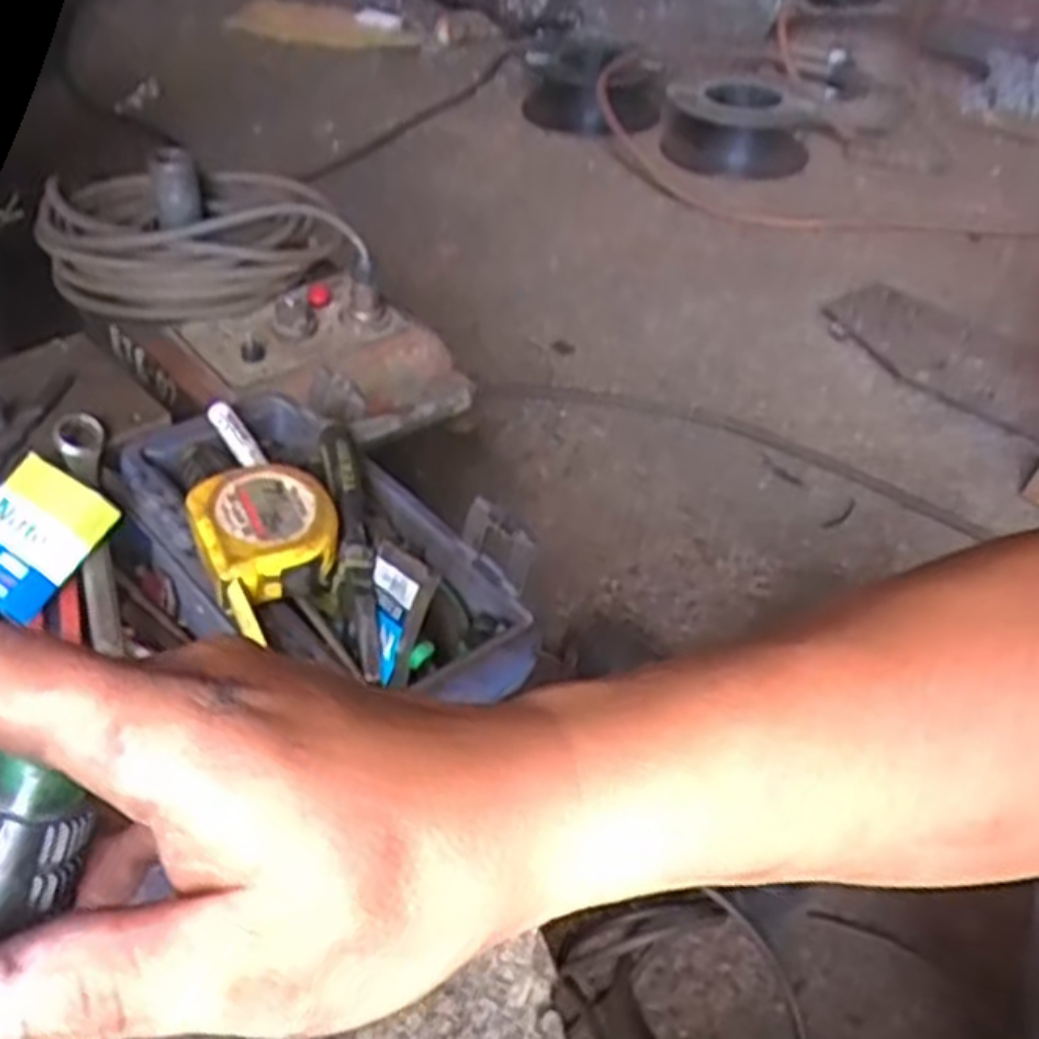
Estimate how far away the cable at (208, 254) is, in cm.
94.2
